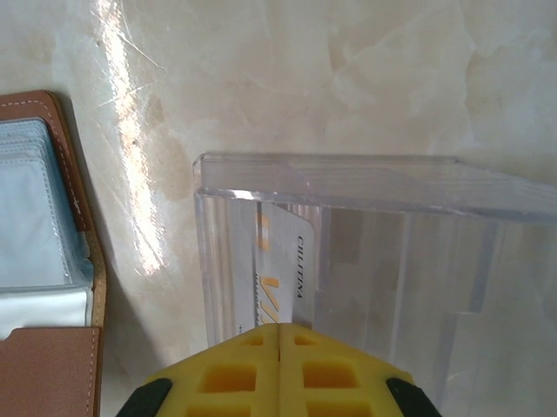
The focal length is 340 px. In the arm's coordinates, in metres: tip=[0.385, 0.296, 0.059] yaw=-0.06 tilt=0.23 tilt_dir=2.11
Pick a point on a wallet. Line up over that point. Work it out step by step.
Wallet: pixel (50, 360)
Going straight down, the gripper lands at: (295, 269)
Gap right in the picture ≈ -0.105 m
Gap up in the picture ≈ -0.041 m
Picture right, in the arm's axes = (cos(yaw), sin(yaw)) = (cos(-0.06), sin(-0.06)) = (0.998, -0.060)
Picture up, in the arm's axes = (-sin(yaw), cos(yaw)) = (0.060, 0.998)
Move = gap right * picture right + gap up * picture up = -0.105 * (0.998, -0.060) + (-0.041) * (0.060, 0.998) = (-0.107, -0.035) m
Goal = tip + move = (0.385, 0.296) + (-0.107, -0.035) = (0.278, 0.261) m
Length of the move = sqrt((-0.107)^2 + (-0.035)^2) = 0.113 m
Lined up to begin with (within 0.02 m)? 0.113 >= 0.02, so no
